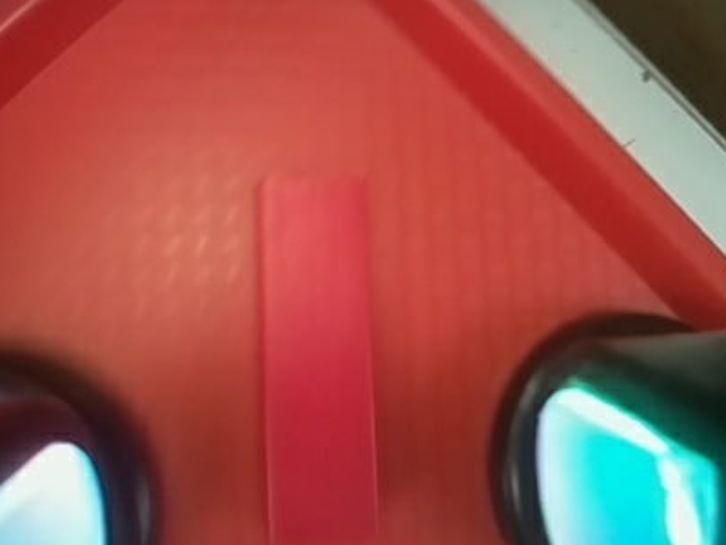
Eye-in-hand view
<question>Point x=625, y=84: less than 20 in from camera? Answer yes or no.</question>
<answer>yes</answer>
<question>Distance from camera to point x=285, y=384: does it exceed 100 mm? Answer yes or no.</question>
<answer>yes</answer>
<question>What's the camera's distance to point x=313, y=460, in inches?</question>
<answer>6.2 in</answer>
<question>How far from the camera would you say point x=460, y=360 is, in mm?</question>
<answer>177 mm</answer>
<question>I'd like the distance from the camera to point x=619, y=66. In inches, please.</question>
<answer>7.7 in</answer>
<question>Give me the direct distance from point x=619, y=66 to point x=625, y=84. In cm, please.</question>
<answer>0.6 cm</answer>
